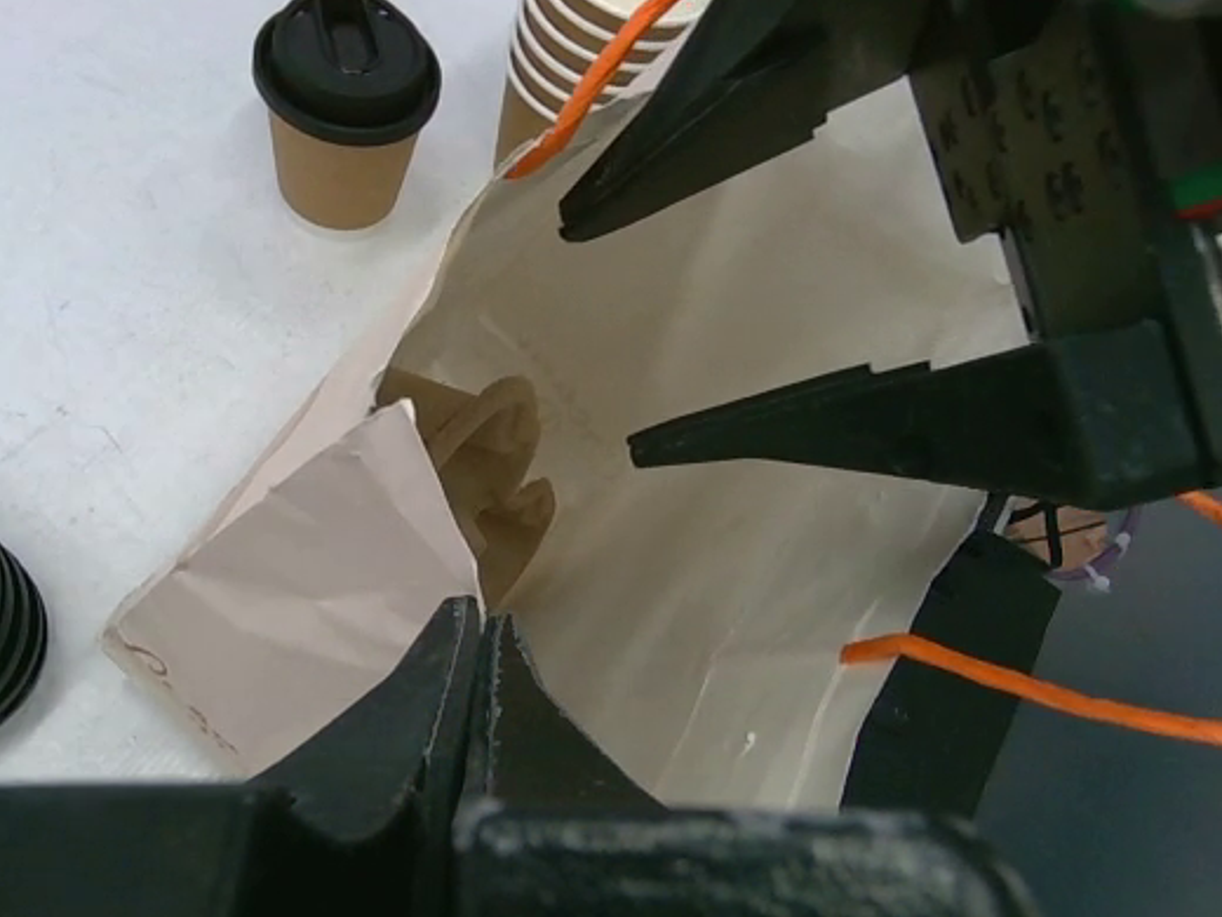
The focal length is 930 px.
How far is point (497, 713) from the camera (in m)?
0.097
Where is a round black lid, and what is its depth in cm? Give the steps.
Position in the image: (346, 69)
Opposite edges: (285, 9), (410, 134)
Span in pixels = √((410 - 285)² + (134 - 9)²) = 177 px
True span ≈ 8.1 cm
Depth = focal length × true span / span in pixels = 930 × 8.1 / 177 = 42.6 cm
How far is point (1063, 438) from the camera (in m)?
0.119
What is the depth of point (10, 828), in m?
0.033
